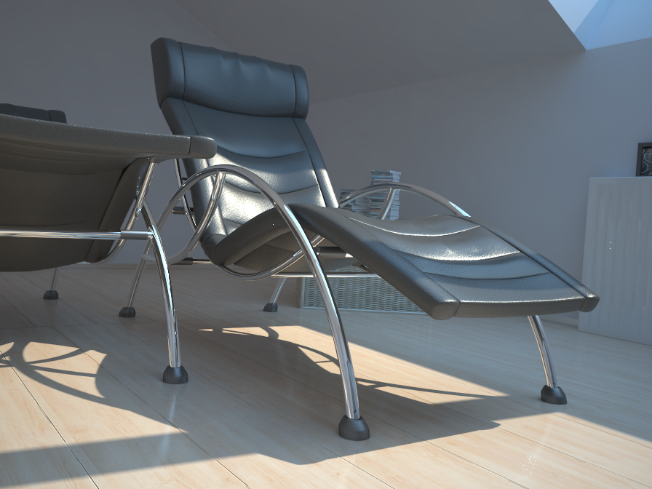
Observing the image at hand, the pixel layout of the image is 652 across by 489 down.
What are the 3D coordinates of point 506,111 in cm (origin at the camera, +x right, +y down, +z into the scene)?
(110, -81, 397)

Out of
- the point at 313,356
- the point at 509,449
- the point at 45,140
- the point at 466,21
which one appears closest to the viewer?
the point at 45,140

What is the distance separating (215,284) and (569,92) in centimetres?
253

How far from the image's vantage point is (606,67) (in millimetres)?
3439

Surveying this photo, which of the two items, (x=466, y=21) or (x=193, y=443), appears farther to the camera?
(x=466, y=21)

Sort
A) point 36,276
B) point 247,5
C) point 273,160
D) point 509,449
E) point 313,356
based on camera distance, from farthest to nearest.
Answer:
point 247,5 → point 36,276 → point 273,160 → point 313,356 → point 509,449

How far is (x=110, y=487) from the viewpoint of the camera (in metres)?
1.17

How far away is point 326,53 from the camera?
482cm

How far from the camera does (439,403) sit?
187 centimetres

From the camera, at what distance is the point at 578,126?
140 inches

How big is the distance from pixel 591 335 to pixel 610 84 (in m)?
1.31

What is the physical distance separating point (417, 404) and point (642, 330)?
178 centimetres

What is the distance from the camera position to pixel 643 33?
130 inches

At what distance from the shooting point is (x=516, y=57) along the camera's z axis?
12.7 ft

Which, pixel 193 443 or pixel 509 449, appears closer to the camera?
pixel 193 443

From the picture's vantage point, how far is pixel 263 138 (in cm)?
288

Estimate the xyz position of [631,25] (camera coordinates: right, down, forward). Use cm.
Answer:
(159, -114, 340)

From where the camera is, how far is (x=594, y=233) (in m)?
3.34

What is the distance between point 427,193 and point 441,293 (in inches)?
40.0

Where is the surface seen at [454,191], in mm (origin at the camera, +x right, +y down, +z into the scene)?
(852, -355, 4308)

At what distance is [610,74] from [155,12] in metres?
3.42

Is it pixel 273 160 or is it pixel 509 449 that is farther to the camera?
pixel 273 160

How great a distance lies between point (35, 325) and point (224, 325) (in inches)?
30.8
